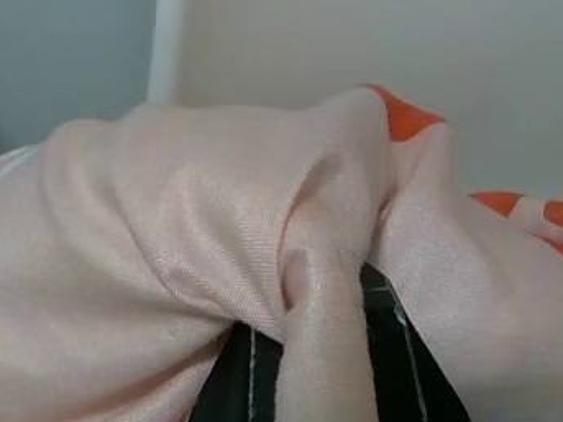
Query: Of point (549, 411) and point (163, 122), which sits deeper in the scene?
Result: point (163, 122)
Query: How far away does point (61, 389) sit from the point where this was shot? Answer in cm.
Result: 10.6 centimeters
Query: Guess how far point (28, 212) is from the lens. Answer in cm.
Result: 11.5 centimeters
